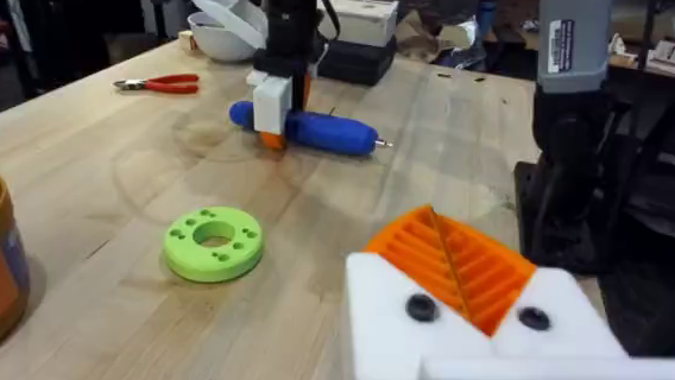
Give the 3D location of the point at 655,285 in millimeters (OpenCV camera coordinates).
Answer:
(1112, 335, 1536)

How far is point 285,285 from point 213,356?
8.8 cm

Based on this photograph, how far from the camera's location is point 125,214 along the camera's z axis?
437 millimetres

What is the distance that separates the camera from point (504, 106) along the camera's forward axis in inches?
30.38

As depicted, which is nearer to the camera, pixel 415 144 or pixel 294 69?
pixel 294 69

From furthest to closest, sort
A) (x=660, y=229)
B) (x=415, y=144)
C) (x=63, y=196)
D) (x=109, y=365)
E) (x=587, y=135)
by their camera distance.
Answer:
1. (x=660, y=229)
2. (x=415, y=144)
3. (x=63, y=196)
4. (x=587, y=135)
5. (x=109, y=365)

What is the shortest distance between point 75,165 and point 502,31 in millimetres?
1555

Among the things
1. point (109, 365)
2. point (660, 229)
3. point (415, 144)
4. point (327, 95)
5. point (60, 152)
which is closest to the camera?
point (109, 365)

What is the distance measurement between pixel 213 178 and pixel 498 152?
0.394 metres

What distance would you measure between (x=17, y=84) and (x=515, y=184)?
3411 millimetres

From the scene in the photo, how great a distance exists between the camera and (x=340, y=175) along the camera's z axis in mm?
537

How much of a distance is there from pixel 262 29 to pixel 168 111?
205 mm

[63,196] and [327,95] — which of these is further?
[327,95]

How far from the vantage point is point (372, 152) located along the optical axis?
590 mm

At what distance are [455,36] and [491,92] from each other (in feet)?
2.611

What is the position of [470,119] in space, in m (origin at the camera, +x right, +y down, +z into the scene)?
(0.215, -0.115, 0.714)

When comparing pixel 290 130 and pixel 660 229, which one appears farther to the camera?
pixel 660 229

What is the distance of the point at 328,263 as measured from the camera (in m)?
0.406

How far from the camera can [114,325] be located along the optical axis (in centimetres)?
32.6

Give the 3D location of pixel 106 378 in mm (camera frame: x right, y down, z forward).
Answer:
(-159, 130, 290)

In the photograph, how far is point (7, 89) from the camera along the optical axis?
9.175 feet

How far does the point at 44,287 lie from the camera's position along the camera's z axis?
349 mm

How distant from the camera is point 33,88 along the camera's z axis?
7.725ft
